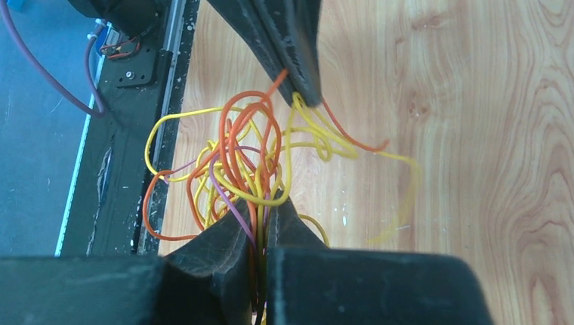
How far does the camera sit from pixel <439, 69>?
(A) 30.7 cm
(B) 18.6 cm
(A) 30.7 cm
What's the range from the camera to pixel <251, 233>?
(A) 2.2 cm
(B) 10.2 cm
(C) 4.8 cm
(B) 10.2 cm
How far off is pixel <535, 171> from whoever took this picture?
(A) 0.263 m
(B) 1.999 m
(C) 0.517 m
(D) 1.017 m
(A) 0.263 m
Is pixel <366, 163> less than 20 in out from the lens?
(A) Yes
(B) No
(A) Yes
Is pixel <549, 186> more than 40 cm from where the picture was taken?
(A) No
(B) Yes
(A) No
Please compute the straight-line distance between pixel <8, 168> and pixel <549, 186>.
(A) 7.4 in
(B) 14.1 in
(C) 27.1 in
(C) 27.1 in
